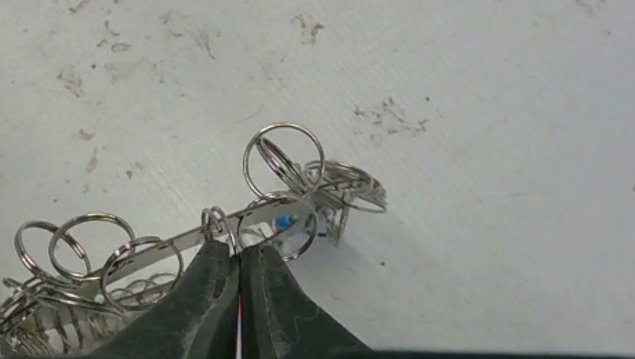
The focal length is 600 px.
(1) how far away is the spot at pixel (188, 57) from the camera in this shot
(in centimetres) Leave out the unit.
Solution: 32.6
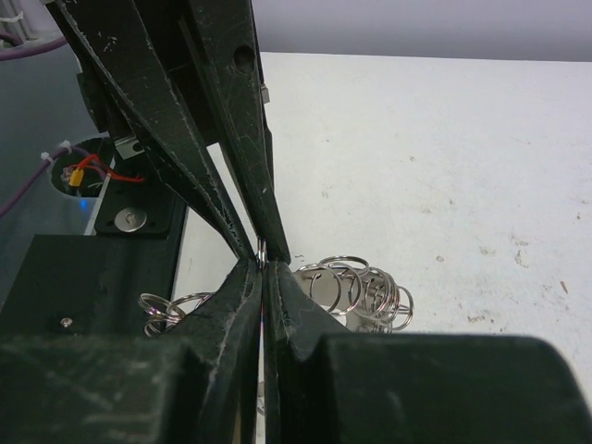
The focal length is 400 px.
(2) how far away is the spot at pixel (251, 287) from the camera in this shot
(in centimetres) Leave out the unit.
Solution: 12.0
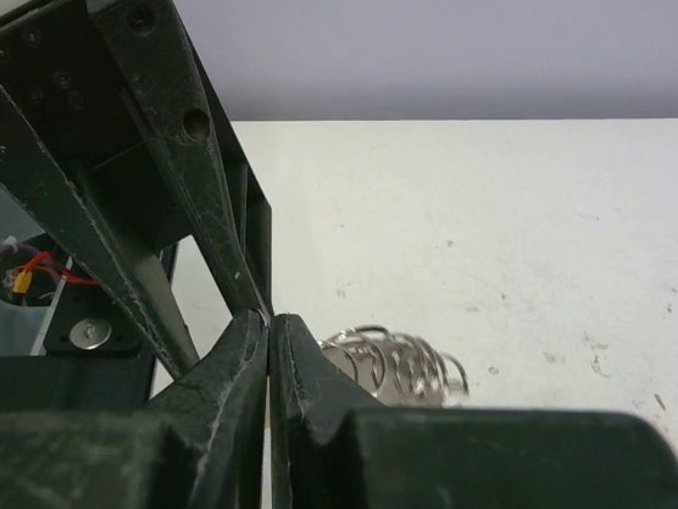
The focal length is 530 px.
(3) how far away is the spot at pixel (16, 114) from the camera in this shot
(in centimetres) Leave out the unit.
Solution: 13.7
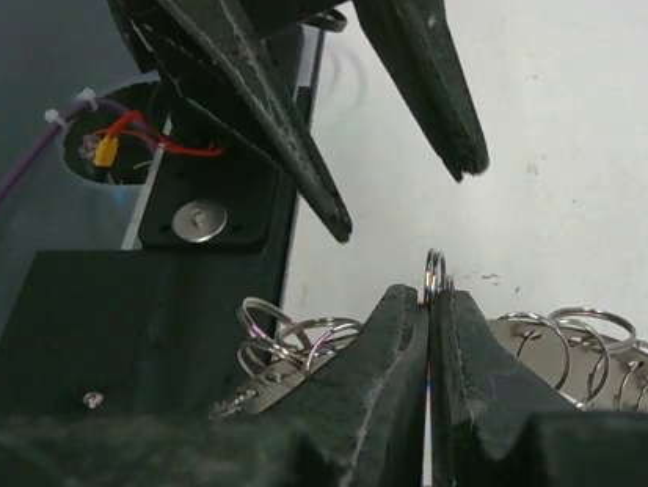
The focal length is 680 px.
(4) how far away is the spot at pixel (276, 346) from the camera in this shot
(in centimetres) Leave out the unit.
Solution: 33.1
